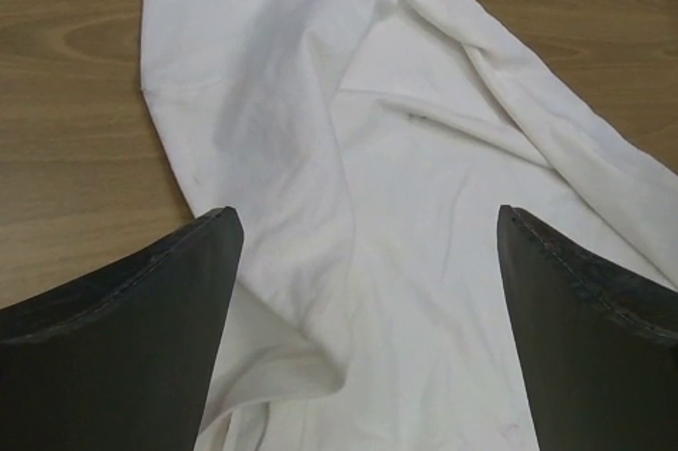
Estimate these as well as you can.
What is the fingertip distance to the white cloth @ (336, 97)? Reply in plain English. Straight-line range from the fingertips to the white cloth @ (336, 97): 21.0 cm.
